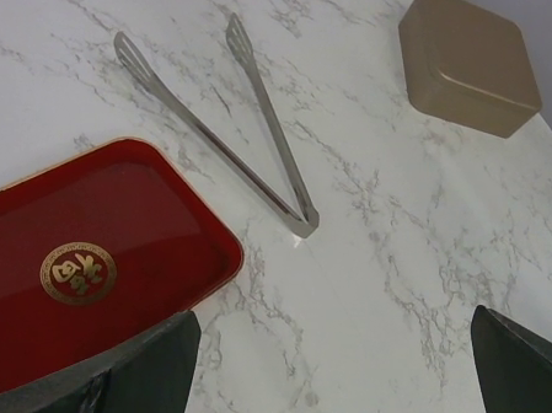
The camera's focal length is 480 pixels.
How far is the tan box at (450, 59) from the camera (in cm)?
68.5
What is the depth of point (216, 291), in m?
0.435
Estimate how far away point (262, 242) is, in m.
0.474
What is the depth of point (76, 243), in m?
0.399
